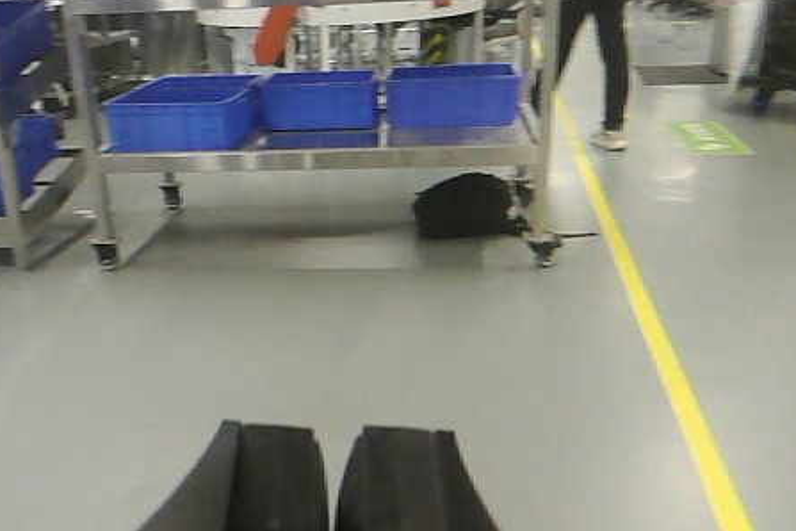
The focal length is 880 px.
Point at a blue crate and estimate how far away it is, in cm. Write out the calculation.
Pixel: (462, 93)
Endpoints: (389, 96), (519, 96)
Span in the image = 519 - 389 = 130 px
Physical span ~ 41.3 cm
Depth = focal length * physical span / span in the image = 880 * 41.3 / 130 = 279.6 cm
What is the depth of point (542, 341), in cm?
223.3
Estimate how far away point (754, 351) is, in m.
2.14
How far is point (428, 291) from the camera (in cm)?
254.8
